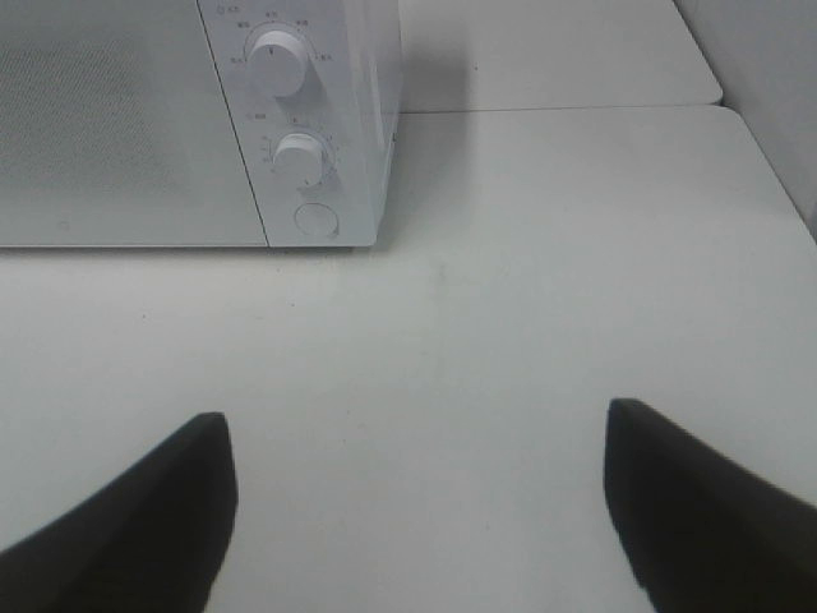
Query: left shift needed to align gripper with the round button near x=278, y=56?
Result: yes
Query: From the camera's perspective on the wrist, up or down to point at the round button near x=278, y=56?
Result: up
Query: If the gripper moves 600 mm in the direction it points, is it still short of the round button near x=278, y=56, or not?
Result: no
